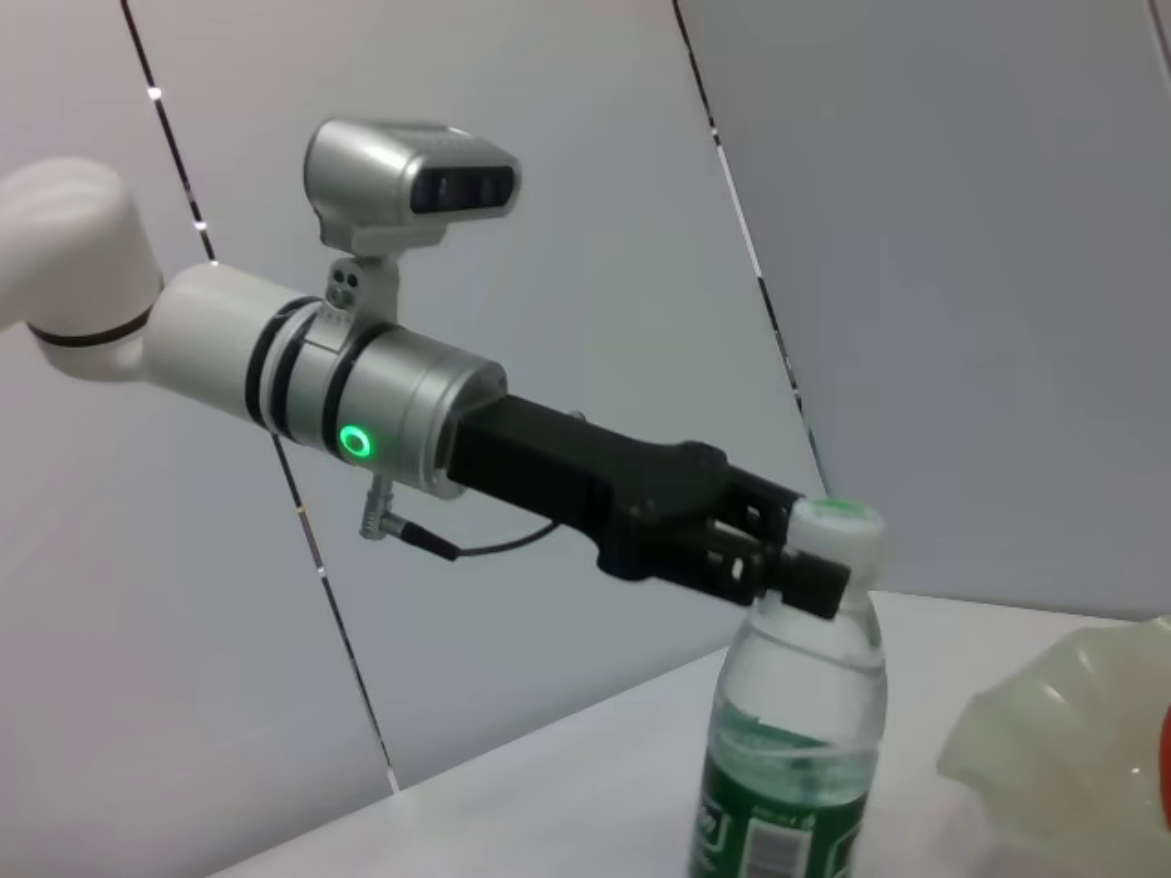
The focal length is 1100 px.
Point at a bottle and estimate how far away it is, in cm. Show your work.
Pixel: (798, 714)
Endpoints: (720, 682), (884, 706)
Span in the image = √((884 − 720)² + (706 − 682)²) = 166 px
True span ≈ 5.9 cm
Depth = focal length × true span ÷ span in the image = 1100 × 5.9 ÷ 166 = 39.1 cm
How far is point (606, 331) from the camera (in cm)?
87.8
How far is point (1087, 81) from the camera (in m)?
0.582
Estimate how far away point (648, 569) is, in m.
0.396
